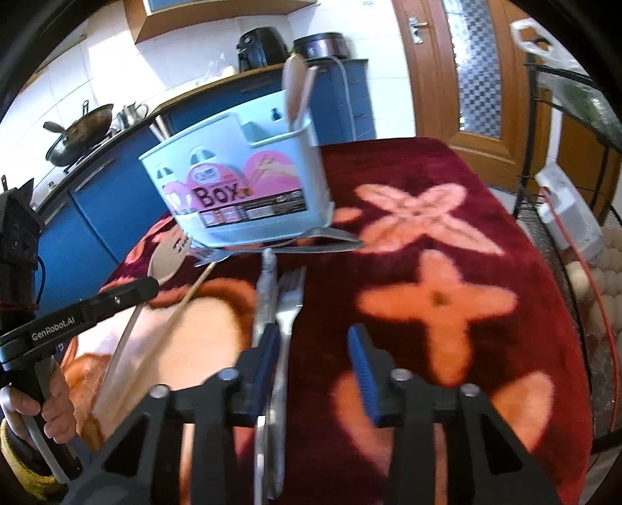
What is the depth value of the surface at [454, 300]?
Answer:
5.4 inches
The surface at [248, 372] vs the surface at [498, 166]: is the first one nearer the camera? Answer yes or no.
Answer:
yes
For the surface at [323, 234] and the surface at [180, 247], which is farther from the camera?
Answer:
the surface at [323, 234]
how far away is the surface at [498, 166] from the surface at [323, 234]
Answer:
55.8 inches
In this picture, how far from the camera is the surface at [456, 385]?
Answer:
4.0 inches
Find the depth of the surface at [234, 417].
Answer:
2.6 inches
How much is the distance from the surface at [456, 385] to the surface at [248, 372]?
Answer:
4.2 inches
